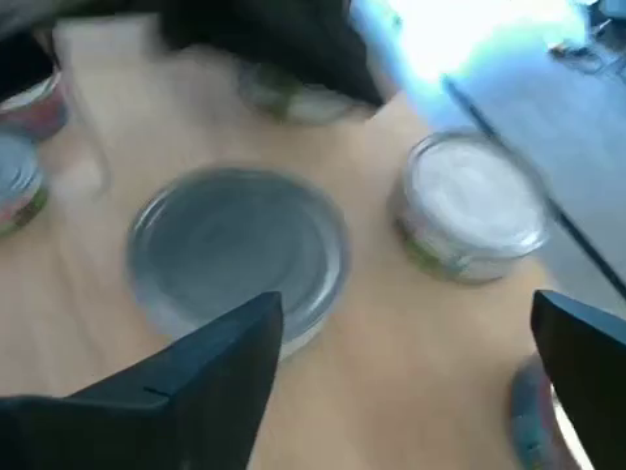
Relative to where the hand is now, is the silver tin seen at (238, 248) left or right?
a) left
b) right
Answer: a
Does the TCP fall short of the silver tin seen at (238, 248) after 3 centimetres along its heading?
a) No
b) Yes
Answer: b
